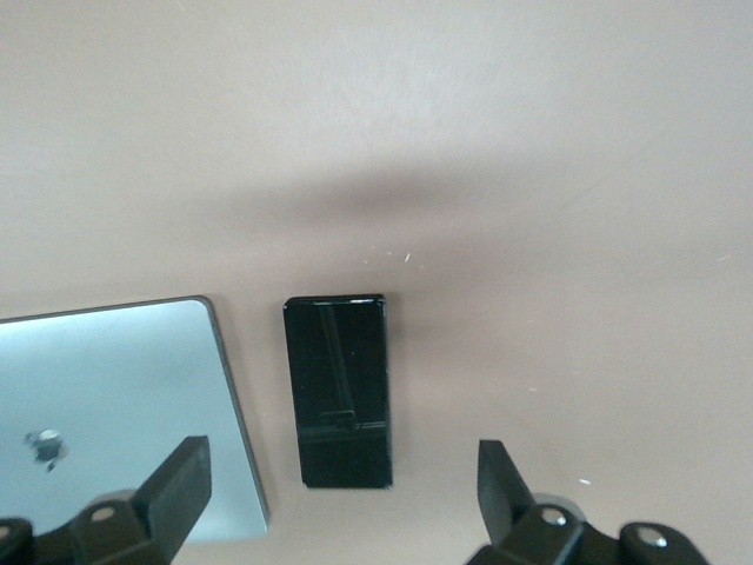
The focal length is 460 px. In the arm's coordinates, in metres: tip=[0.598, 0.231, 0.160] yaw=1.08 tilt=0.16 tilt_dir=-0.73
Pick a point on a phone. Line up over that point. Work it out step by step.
Phone: at (339, 389)
Spot straight below the gripper: (370, 309)
Gap right in the picture ≈ -0.023 m
Gap up in the picture ≈ -0.062 m
Picture right, in the arm's axes = (cos(yaw), sin(yaw)) = (cos(1.08), sin(1.08)) = (0.471, 0.882)
Picture up, in the arm's axes = (-sin(yaw), cos(yaw)) = (-0.882, 0.471)
Move = gap right × picture right + gap up × picture up = -0.023 × (0.471, 0.882) + (-0.062) × (-0.882, 0.471) = (0.044, -0.049) m
Target = tip + move = (0.598, 0.231) + (0.044, -0.049) = (0.642, 0.182) m
Distance to move = √(0.044² + (-0.049)²) = 0.066 m
Lined up to begin with (within 0.02 m)? 0.066 ≥ 0.02, so no
